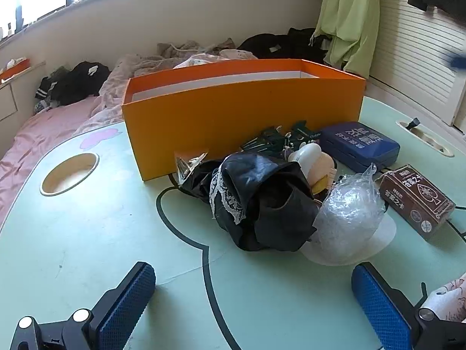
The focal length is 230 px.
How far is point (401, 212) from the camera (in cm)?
14.8
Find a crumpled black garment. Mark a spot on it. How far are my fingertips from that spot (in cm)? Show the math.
Where the fingertips would meet: at (251, 259), depth ≈ 13.1 cm
Crumpled black garment: at (269, 202), depth ≈ 10.7 cm
Ahead = object depth - fingertip depth = 10.7 - 13.1 = -2.4 cm
Right of the fingertips ≈ 0.8 cm
Down from the fingertips ≈ -3.3 cm
Straight-line distance = sqrt(ahead^2 + right^2 + down^2) = sqrt((-2.4)^2 + 0.8^2 + (-3.3)^2) = 4.2 cm
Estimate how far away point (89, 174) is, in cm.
19.2
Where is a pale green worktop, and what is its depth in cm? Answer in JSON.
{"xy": [83, 248], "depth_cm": 12.7}
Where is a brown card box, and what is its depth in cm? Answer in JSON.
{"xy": [416, 200], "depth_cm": 13.3}
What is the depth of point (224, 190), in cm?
11.5
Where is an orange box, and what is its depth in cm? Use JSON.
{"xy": [238, 111], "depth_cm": 17.2}
